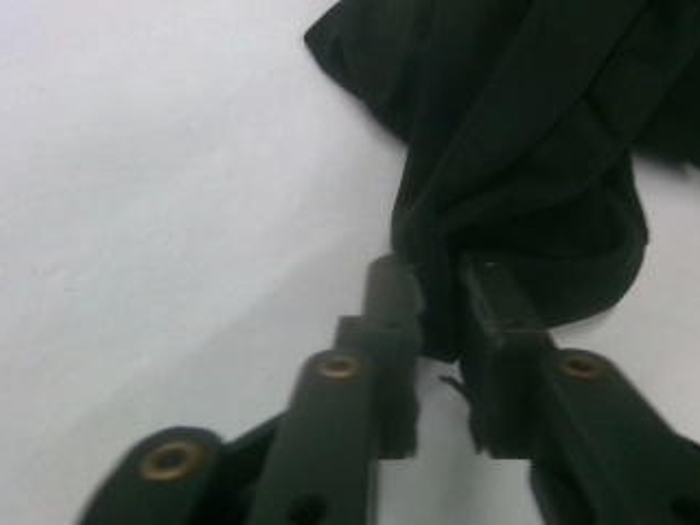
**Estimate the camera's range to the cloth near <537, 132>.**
93 millimetres

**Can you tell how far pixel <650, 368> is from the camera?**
124 millimetres

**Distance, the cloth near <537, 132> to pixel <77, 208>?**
109 millimetres

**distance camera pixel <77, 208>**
122 millimetres

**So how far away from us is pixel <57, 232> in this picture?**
118 millimetres

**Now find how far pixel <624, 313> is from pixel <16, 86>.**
182 millimetres

